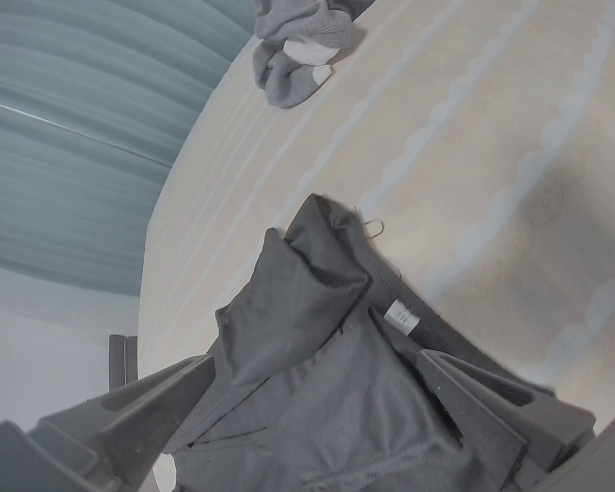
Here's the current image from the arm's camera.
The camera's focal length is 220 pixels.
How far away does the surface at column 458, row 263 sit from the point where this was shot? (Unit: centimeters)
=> 11.7 cm
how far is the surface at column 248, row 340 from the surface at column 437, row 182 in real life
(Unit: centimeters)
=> 22.4 cm
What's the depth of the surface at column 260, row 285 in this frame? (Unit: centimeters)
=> 22.4 cm
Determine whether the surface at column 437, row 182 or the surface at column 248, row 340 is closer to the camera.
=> The surface at column 437, row 182
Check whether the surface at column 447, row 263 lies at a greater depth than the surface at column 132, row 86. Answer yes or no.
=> No
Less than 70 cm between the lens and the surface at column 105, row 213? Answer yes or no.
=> No
